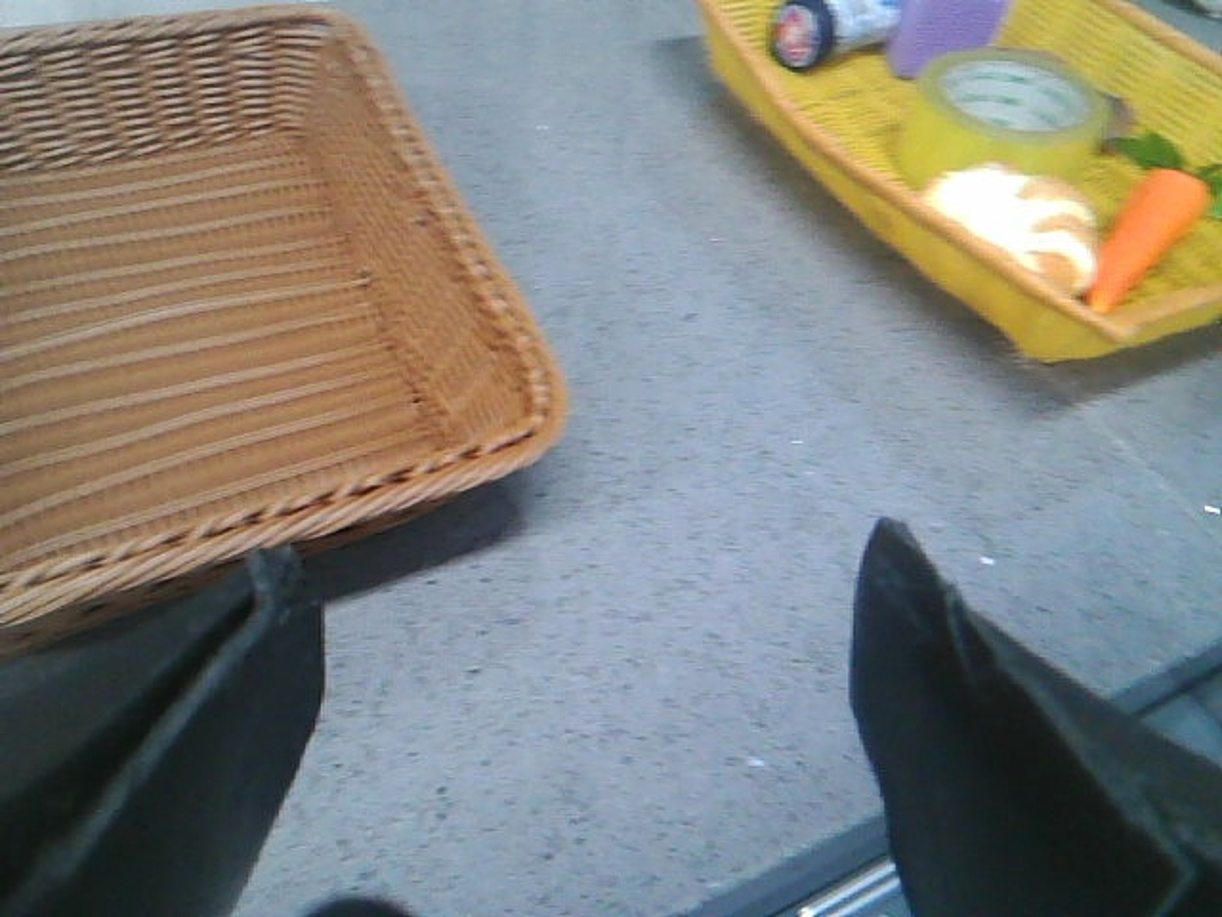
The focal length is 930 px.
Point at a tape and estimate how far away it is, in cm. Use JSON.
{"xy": [1007, 106], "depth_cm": 57.7}
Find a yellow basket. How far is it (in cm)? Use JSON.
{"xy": [1110, 56], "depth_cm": 63.1}
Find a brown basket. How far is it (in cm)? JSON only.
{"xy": [270, 342], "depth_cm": 41.0}
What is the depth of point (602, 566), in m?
0.365
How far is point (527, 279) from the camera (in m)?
0.479
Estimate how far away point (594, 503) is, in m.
0.386
